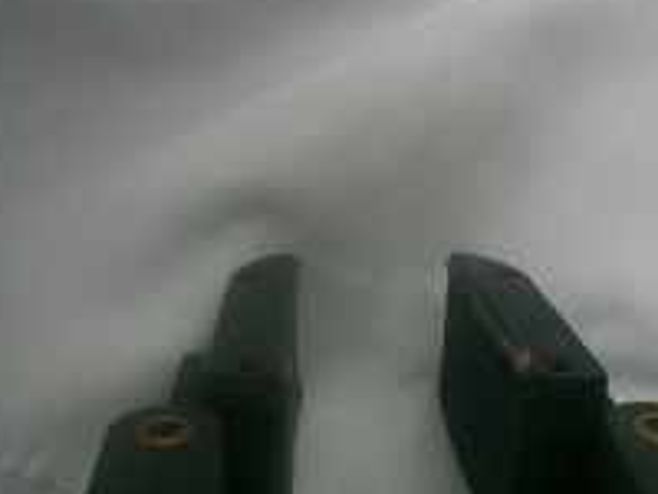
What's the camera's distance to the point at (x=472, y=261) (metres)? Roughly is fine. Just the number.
0.10
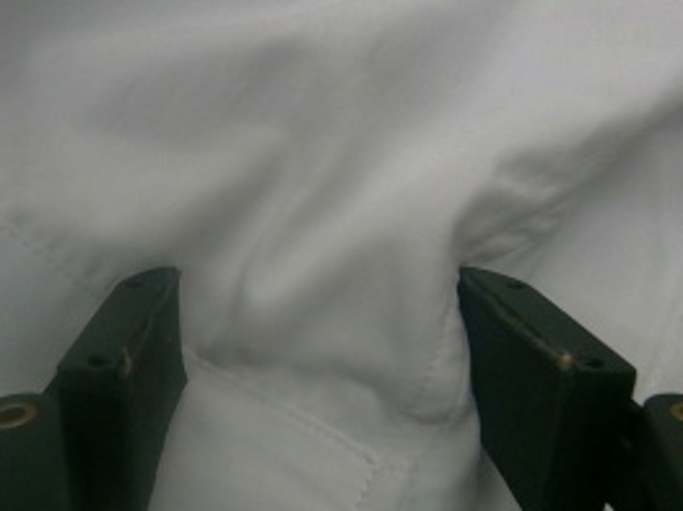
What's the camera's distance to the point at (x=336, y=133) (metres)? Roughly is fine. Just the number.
0.10
